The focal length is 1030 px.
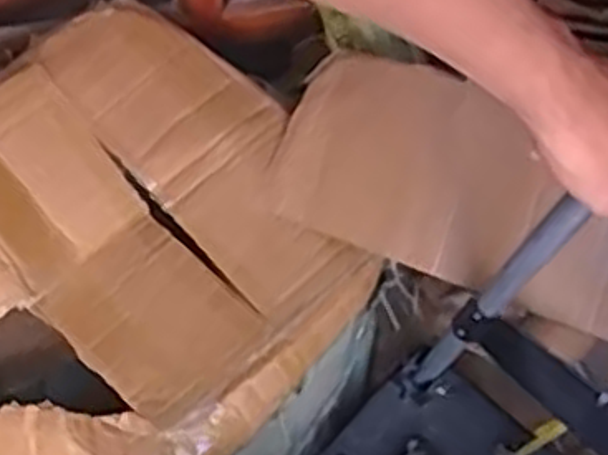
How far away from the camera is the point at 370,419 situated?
1.228m

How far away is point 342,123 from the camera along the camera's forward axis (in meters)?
1.141

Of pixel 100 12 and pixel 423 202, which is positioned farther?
pixel 100 12

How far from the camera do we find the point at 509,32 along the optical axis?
0.501 m

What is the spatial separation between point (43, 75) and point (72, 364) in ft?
1.259

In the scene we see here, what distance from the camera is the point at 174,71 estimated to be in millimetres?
1207

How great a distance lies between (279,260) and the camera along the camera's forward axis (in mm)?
1132

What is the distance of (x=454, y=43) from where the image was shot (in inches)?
19.73

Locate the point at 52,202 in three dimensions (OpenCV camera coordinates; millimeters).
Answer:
(-286, -28, 1148)

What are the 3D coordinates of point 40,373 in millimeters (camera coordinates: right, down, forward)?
(-339, 188, 1299)

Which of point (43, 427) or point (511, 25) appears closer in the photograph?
point (511, 25)

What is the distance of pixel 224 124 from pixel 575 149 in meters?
0.663

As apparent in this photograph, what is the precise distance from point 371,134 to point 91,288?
35.2 centimetres

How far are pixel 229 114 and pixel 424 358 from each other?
0.360m

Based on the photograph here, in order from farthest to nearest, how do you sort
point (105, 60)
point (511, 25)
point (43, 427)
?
point (105, 60) > point (43, 427) > point (511, 25)

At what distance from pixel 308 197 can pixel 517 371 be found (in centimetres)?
29.2

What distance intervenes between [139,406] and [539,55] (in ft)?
2.250

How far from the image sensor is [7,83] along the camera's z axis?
1147mm

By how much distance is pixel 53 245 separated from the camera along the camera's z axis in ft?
3.737

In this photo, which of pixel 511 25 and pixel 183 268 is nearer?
pixel 511 25

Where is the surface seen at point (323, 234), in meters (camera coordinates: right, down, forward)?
(0.021, 0.007, 1.125)

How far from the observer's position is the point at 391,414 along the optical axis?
1.230 metres

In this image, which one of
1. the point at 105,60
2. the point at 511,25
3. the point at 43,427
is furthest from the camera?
the point at 105,60
